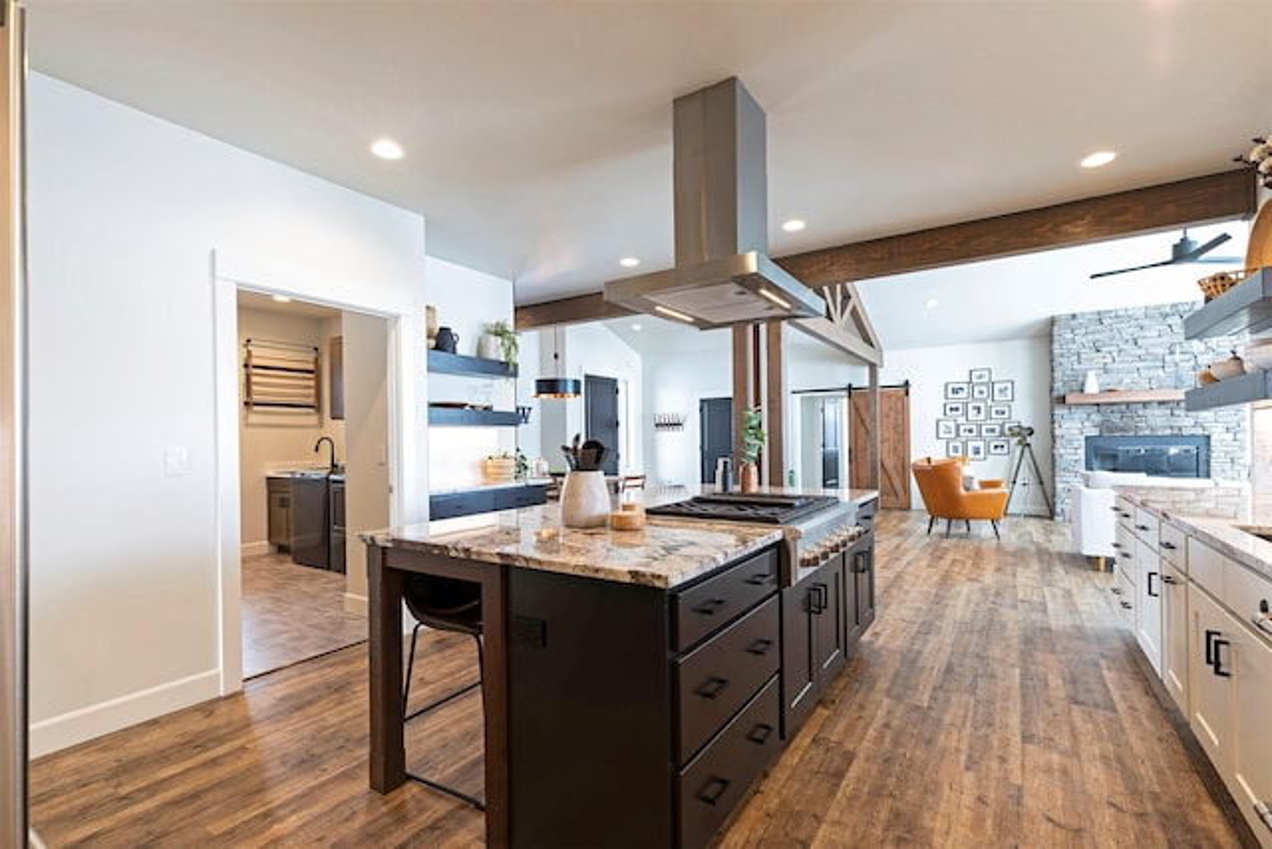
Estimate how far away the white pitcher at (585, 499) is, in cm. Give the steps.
Edge pixels: (585, 470), (585, 529)
True span ≈ 20.1 cm
Apparent span = 529 - 470 = 59 px
Focal length ≈ 600 px
Depth = focal length · true span / apparent span = 600 · 20.1 / 59 = 204.4 cm
